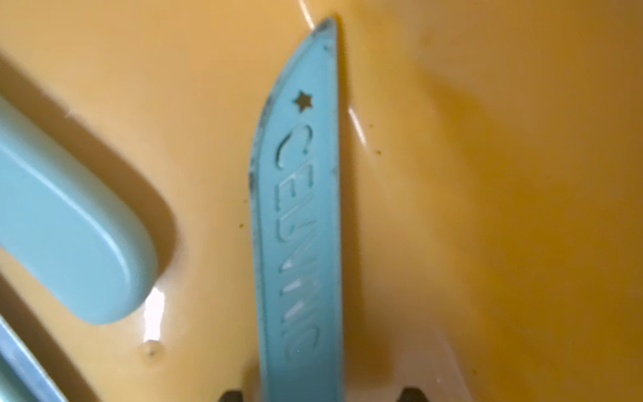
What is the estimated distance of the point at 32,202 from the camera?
77 millimetres

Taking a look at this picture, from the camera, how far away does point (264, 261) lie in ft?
0.288

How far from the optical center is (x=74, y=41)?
80 mm

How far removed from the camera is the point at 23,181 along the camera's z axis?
7.6 cm

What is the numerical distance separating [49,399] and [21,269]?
28 millimetres

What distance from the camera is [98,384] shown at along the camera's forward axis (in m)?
0.098

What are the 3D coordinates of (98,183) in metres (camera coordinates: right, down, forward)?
(-0.045, -0.003, 0.082)

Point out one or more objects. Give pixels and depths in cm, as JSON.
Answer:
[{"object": "fruit knife", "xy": [296, 229], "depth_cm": 8.7}]

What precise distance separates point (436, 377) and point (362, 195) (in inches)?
1.95

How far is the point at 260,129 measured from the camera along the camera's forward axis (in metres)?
0.084

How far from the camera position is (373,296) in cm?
10.1

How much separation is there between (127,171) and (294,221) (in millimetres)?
37

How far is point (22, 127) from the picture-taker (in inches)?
3.00

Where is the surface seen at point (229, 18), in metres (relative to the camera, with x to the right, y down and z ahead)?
(-0.019, -0.035, 0.083)

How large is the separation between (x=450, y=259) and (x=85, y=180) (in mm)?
82
